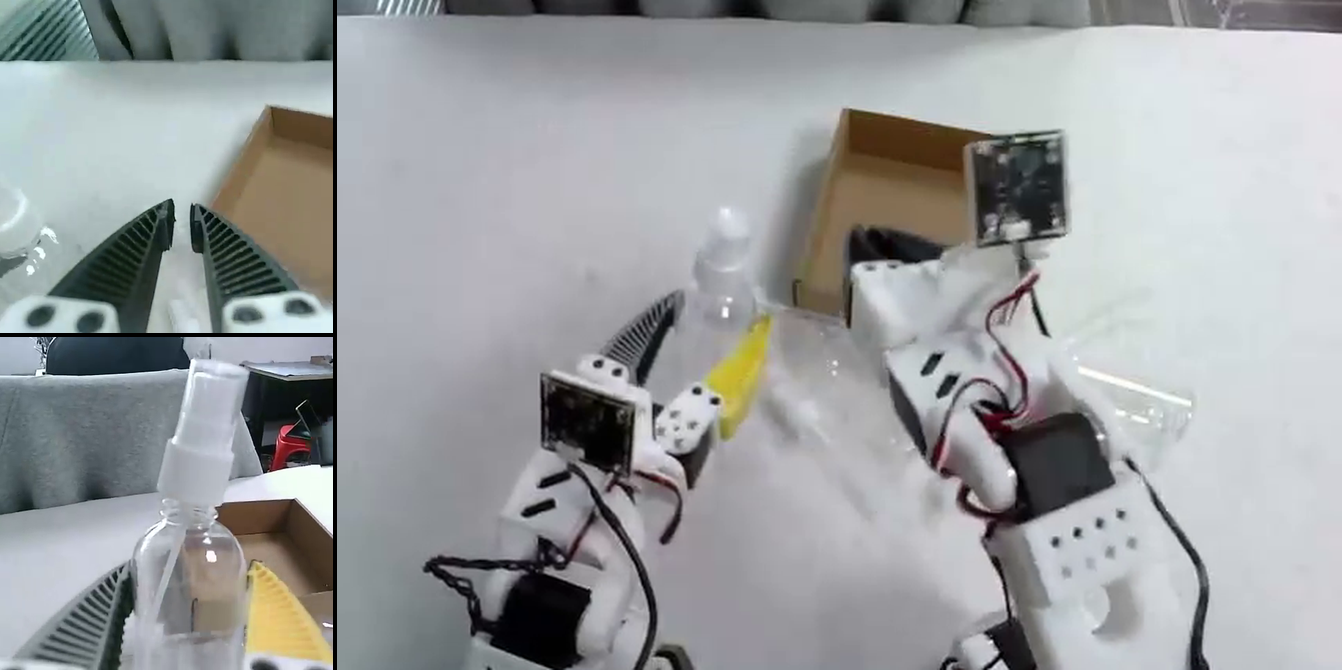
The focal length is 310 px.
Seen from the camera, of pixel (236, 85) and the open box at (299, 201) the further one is pixel (236, 85).
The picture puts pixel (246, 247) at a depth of 9.7 centimetres.
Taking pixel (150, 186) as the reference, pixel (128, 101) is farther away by 10.9 centimetres.
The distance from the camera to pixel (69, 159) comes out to 44.6 centimetres.
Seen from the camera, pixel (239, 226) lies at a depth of 31.2 centimetres.
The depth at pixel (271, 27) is 39.2 centimetres.
